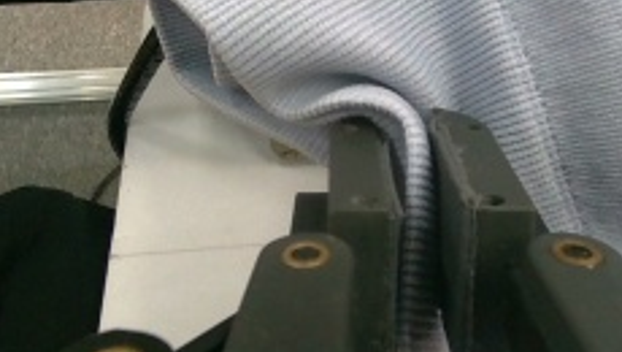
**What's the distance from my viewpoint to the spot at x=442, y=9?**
11.8 cm.

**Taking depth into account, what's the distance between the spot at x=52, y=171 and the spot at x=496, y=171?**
117.4 cm.

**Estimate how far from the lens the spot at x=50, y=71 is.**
129.2 cm.

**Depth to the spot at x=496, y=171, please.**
8.5 cm.

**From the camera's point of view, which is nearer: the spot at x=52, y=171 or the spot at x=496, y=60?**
The spot at x=496, y=60.

